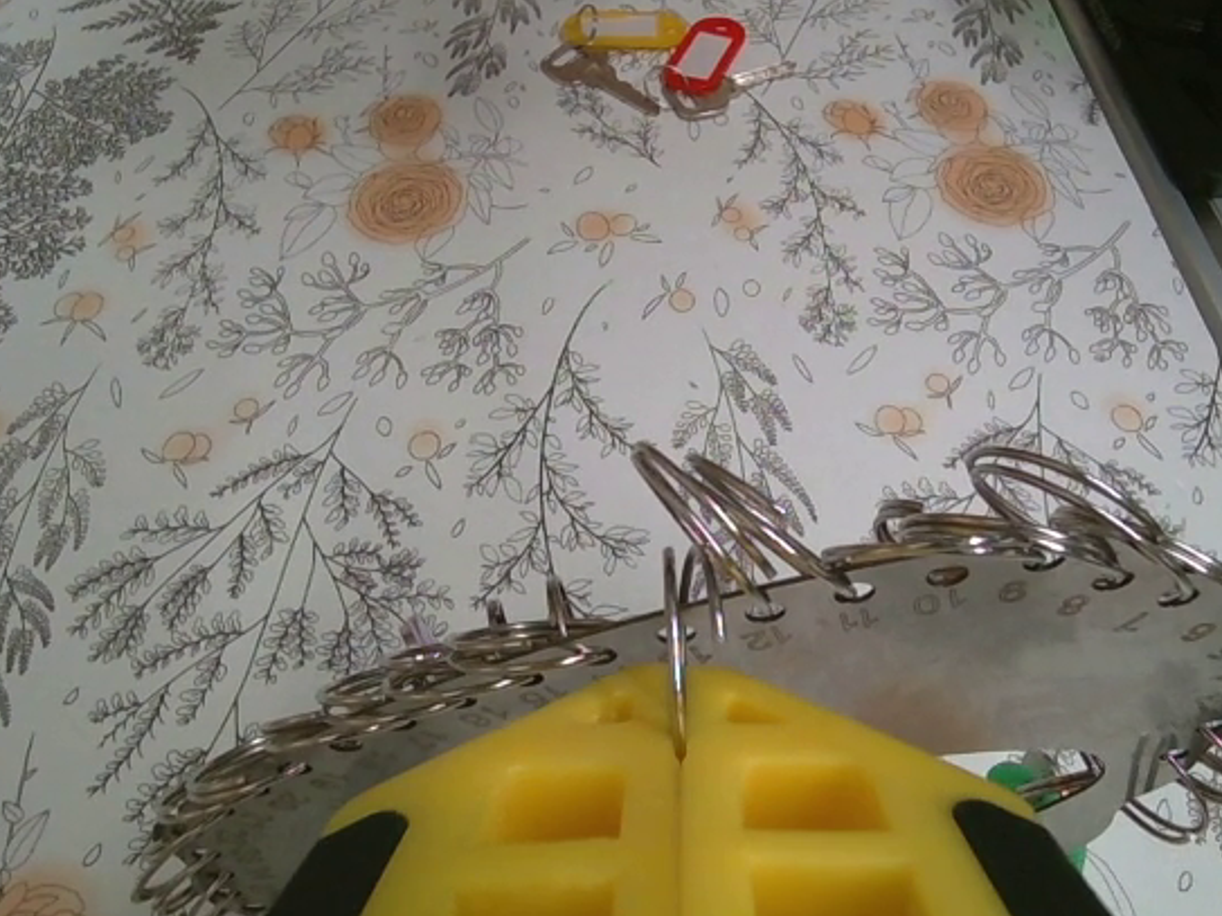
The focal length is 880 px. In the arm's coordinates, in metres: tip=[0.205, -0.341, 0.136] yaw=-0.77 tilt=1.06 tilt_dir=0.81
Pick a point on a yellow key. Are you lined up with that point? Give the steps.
Yellow key: pixel (597, 28)
Where the gripper would land if it went straight down: (686, 853)
Offset right in the image ≈ -0.029 m
Offset up in the image ≈ 0.290 m
Image right, in the arm's axes = (cos(yaw), sin(yaw)) = (cos(-0.77), sin(-0.77)) = (0.718, -0.696)
Image up, in the arm's axes = (-sin(yaw), cos(yaw)) = (0.696, 0.718)
Move = offset right × image right + offset up × image up = -0.029 × (0.718, -0.696) + 0.290 × (0.696, 0.718) = (0.181, 0.228) m
New position = tip + move = (0.205, -0.341) + (0.181, 0.228) = (0.386, -0.113) m
Distance to move = √(0.181² + 0.228²) = 0.291 m
Lined up (within 0.02 m)? 0.291 ≥ 0.02, so no
